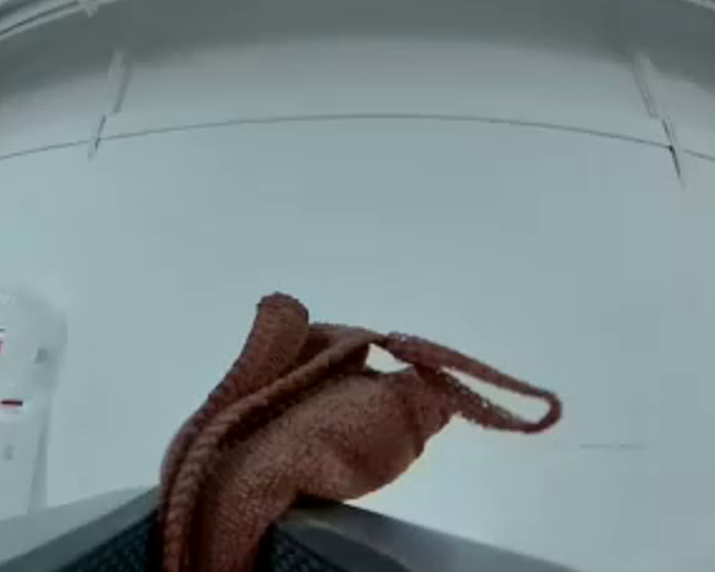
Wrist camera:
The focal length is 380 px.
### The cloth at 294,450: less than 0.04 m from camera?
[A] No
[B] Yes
[A] No

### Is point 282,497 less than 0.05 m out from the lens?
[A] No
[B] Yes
[A] No

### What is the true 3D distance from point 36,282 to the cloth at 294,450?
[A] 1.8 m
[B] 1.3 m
[A] 1.8 m

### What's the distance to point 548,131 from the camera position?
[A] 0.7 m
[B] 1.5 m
[B] 1.5 m

